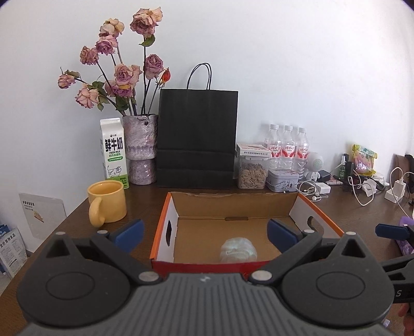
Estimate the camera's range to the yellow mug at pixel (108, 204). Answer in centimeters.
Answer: 39.7cm
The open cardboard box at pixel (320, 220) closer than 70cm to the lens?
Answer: Yes
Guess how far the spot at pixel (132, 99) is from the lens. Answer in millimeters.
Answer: 530mm
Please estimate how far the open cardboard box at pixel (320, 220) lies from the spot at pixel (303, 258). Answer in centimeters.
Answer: 35.2cm
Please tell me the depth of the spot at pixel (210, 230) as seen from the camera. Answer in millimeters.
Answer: 419mm
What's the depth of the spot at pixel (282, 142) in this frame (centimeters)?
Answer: 70.1cm
